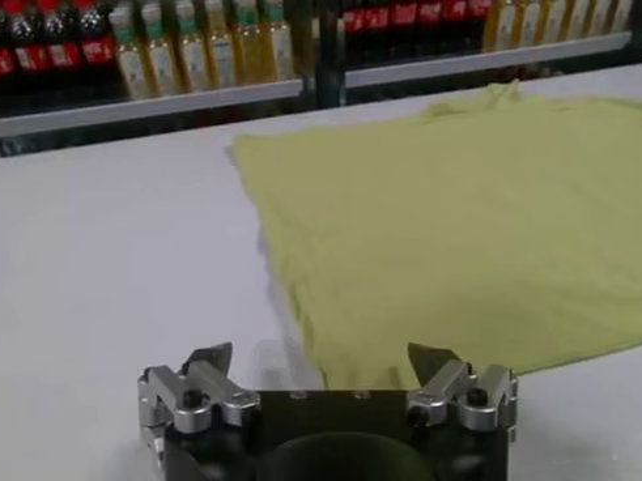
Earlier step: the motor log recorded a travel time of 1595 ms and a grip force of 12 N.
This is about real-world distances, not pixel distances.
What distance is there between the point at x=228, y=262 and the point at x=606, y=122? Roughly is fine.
20 in

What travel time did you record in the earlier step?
The recorded travel time was 1595 ms.

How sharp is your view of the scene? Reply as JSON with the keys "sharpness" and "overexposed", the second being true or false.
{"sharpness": "slightly soft", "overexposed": false}

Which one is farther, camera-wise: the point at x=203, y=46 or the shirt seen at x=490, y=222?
The point at x=203, y=46

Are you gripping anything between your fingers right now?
No, there is nothing held between my fingers.

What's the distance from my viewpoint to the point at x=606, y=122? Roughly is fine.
22 in

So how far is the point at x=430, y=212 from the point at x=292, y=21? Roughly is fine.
34 in

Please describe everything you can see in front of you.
A yellow-green piece of fabric, which looks like a garment, is spread out on a white surface. Behind it are shelves lined with bottles, some dark with red labels and others holding a golden liquid. My gripper is visible at the bottom of the view.

